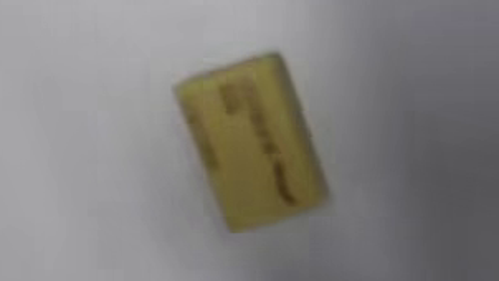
The length of the yellow eraser is about 33 mm.
By my estimate, the yellow eraser is 163 mm from the camera.
Edge to edge, the yellow eraser spans 22 mm.
